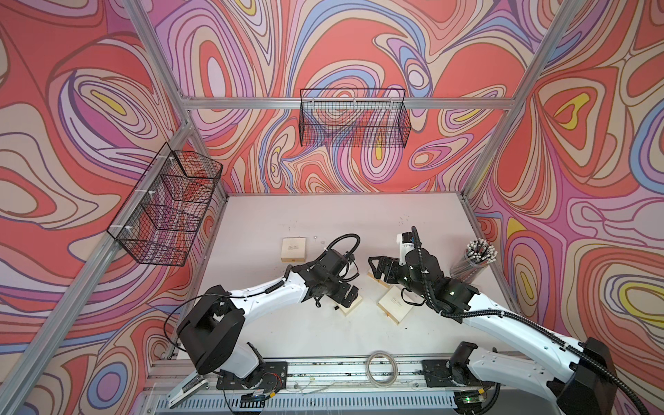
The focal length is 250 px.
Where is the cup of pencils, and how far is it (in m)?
(477, 255), 0.806 m
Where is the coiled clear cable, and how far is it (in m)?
(390, 357), 0.762 m
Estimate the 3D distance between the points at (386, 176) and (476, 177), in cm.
41.1
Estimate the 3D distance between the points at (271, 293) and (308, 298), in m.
0.137
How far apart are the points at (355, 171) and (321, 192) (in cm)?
20.4
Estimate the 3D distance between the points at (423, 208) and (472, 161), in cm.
29.0
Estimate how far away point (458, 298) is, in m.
0.549
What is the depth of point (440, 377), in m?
0.736
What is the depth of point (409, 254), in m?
0.611
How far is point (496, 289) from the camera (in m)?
0.926
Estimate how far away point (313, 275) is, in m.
0.624
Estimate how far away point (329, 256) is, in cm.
67.4
